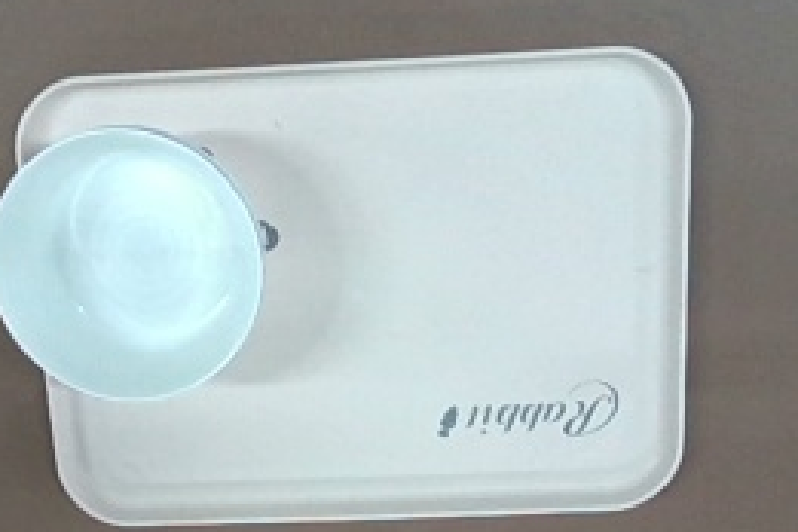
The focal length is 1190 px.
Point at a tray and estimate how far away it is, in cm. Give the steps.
Pixel: (496, 261)
Endpoints: (349, 62), (376, 516)
Size in the image = √((376 - 349)² + (516 - 62)²) = 455 px
True size ≈ 22.1 cm
Depth = focal length × true size / size in the image = 1190 × 22.1 / 455 = 57.8 cm
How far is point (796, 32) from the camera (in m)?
0.522
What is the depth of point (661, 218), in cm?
54.7
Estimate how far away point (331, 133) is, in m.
0.545
